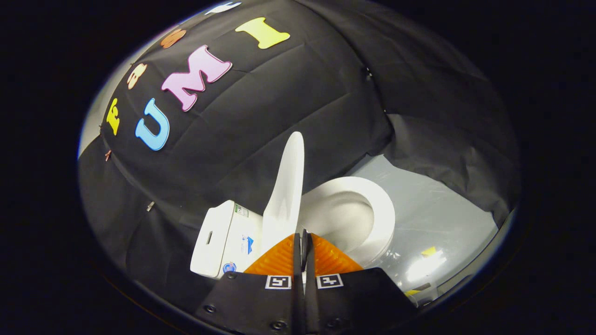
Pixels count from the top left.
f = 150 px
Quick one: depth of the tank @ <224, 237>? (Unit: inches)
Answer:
about 15.8 in
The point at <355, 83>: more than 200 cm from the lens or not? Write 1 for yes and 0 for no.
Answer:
0
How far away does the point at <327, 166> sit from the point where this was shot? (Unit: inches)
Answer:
about 42.8 in
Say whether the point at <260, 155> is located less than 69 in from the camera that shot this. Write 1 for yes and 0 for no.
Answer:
1
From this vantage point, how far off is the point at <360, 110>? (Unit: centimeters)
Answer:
about 83.3 cm
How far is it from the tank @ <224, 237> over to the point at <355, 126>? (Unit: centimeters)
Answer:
about 98.4 cm
